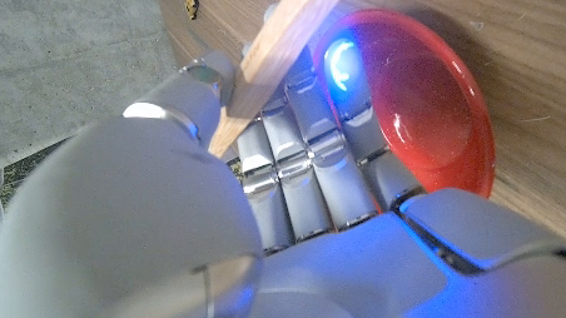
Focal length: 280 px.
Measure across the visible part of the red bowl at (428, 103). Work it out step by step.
True size ≈ 12.3 cm
Edges: (346, 17), (493, 178)
Apparent size = √((493 - 346)² + (178 - 17)²) = 218 px
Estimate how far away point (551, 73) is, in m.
0.151
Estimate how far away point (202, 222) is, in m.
0.054
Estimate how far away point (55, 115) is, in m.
0.777
